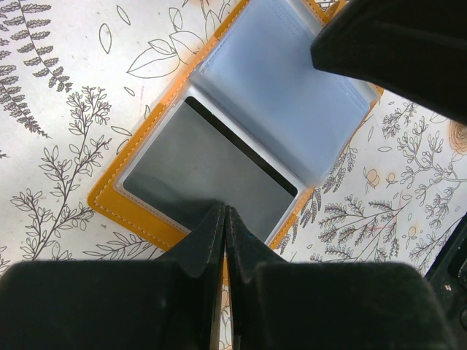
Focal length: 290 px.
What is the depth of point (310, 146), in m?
0.161
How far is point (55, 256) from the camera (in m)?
0.131
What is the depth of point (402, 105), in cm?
20.5
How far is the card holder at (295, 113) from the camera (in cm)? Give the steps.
True span ≈ 9.9 cm
Edge pixels: (179, 75), (320, 182)
Span in pixels = √((320 - 179)² + (182 - 75)²) = 177 px
Depth = focal length × true span / span in pixels = 290 × 9.9 / 177 = 16.2 cm
